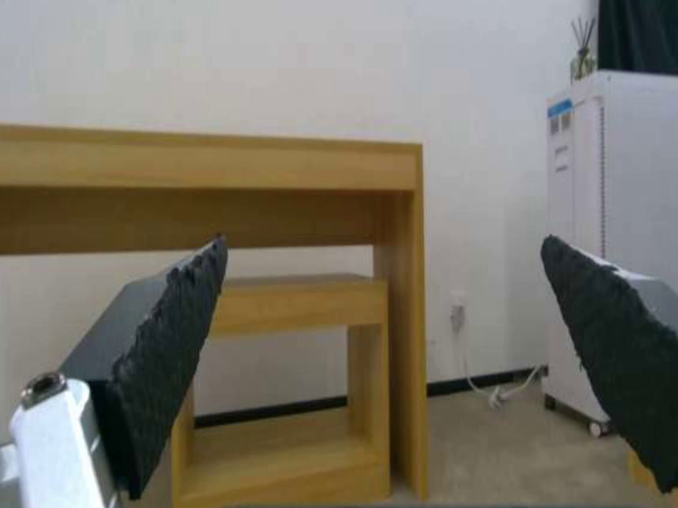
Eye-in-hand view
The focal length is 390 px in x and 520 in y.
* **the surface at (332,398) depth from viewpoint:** 1.7 metres
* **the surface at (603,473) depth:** 1.2 metres
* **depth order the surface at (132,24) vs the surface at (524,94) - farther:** the surface at (524,94)
